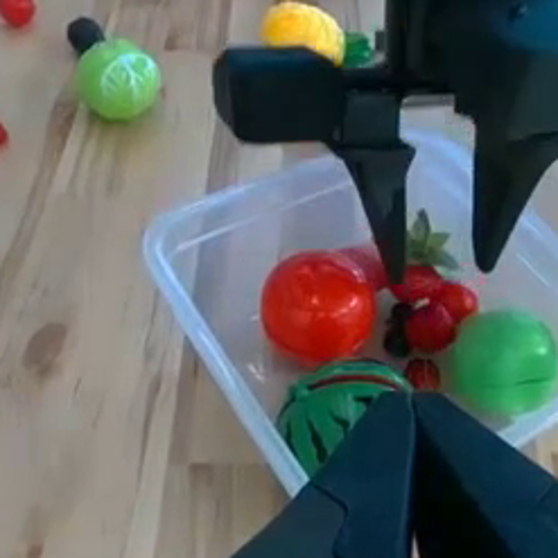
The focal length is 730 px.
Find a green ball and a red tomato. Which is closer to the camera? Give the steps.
Green ball: at (120, 80), depth ≈ 47.5 cm
Red tomato: at (317, 303), depth ≈ 34.9 cm
Comparison: 34.9 < 47.5
Closer to the camera: red tomato
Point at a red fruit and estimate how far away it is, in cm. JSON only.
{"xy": [14, 1], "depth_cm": 54.8}
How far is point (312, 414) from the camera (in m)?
0.295
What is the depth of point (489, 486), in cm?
7.3
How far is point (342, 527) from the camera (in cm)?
6.5
